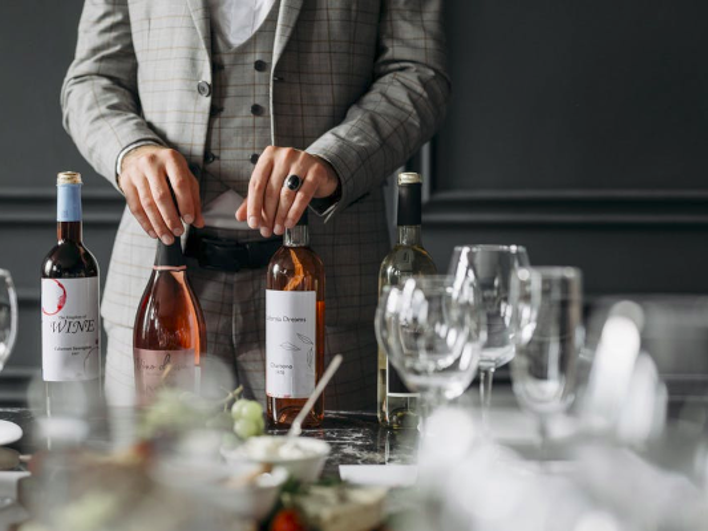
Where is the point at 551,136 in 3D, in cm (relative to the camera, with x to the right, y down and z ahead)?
(51, -33, 220)

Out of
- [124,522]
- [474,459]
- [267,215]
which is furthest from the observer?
[267,215]

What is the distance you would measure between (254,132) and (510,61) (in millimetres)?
1070

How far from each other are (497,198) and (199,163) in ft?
3.47

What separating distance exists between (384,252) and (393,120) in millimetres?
260

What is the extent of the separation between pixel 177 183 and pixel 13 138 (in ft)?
4.72

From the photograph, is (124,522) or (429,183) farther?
(429,183)

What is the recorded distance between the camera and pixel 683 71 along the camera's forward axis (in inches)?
86.5

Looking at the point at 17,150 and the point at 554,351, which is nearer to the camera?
the point at 554,351

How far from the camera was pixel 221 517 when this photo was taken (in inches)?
14.7

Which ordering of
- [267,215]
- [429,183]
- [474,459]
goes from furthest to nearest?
1. [429,183]
2. [267,215]
3. [474,459]

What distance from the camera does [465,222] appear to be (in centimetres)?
220

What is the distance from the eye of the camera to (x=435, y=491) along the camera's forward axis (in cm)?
50

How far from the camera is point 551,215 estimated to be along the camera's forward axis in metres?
2.20

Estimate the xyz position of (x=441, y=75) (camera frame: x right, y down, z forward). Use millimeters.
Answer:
(141, -307, 1379)

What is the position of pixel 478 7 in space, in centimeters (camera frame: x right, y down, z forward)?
(32, -66, 218)

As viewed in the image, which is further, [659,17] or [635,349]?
[659,17]

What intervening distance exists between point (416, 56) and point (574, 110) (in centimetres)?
97

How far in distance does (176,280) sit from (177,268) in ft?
0.11

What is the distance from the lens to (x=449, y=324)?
70cm

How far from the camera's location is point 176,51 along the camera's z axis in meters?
1.33

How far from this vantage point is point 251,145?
1.33 meters

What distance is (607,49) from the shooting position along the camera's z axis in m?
2.19
